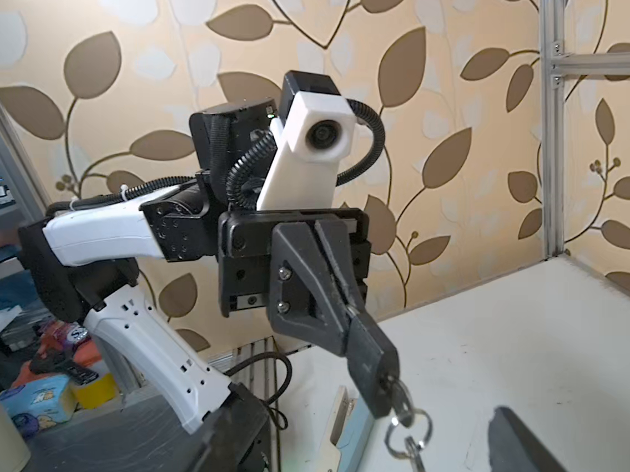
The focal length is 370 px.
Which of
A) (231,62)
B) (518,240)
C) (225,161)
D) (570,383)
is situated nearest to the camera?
(225,161)

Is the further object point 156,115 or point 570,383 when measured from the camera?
point 156,115

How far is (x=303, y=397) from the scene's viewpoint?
70.7cm

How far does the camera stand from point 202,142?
0.318m

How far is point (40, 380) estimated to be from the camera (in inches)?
34.46

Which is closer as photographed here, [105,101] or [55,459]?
[105,101]

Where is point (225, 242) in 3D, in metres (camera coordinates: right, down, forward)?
(-0.051, 0.003, 0.231)

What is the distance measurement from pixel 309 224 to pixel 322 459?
1.412 ft

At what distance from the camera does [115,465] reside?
0.702m

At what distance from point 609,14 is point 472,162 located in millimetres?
348

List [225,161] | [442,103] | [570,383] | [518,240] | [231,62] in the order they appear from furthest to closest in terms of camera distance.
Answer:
1. [518,240]
2. [442,103]
3. [231,62]
4. [570,383]
5. [225,161]

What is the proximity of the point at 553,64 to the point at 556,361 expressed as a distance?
56.8cm

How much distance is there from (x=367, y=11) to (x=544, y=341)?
66.1 cm

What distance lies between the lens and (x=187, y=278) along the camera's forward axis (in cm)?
81.5

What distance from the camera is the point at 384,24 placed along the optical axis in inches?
26.91

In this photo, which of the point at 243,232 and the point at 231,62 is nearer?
the point at 243,232

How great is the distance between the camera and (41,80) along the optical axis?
66.3 centimetres

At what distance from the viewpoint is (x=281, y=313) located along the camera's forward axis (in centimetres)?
23.6

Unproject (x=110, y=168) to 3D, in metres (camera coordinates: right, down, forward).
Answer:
(-0.361, -0.116, 0.722)

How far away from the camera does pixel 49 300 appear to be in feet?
1.614

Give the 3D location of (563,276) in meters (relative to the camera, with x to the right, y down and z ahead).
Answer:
(0.558, 0.085, 0.776)

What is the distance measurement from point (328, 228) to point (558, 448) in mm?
499

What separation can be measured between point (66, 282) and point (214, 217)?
0.849ft
